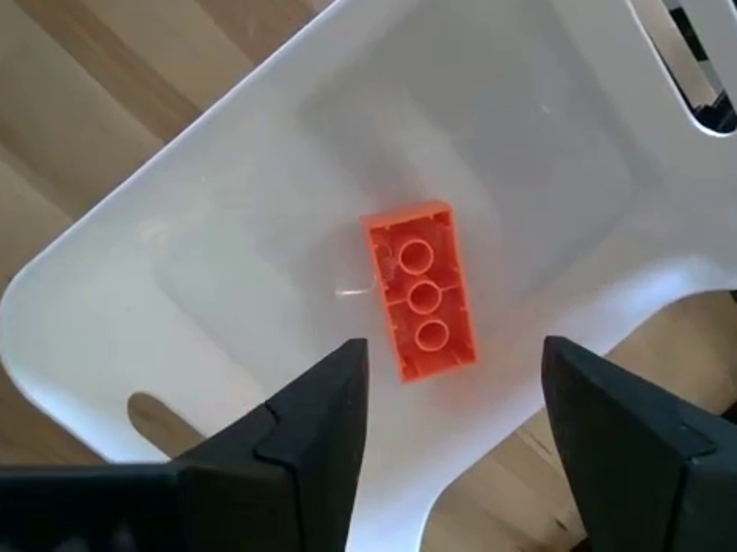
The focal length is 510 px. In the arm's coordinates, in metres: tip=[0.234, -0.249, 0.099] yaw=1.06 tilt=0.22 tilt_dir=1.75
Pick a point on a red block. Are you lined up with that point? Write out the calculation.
Red block: pixel (422, 290)
Spot straight below the gripper: (404, 273)
Gap right in the picture ≈ 0.007 m
Gap up in the picture ≈ -0.009 m
Picture right, in the arm's axes = (cos(yaw), sin(yaw)) = (cos(1.06), sin(1.06)) = (0.489, 0.872)
Picture up, in the arm's axes = (-sin(yaw), cos(yaw)) = (-0.872, 0.489)
Move = gap right · picture right + gap up · picture up = 0.007 · (0.489, 0.872) + (-0.009) · (-0.872, 0.489) = (0.011, 0.002) m
New position = tip + move = (0.234, -0.249) + (0.011, 0.002) = (0.245, -0.247) m
Length of the move = √(0.011² + 0.002²) = 0.011 m
Lined up (within 0.02 m)? 0.011 < 0.02, so yes
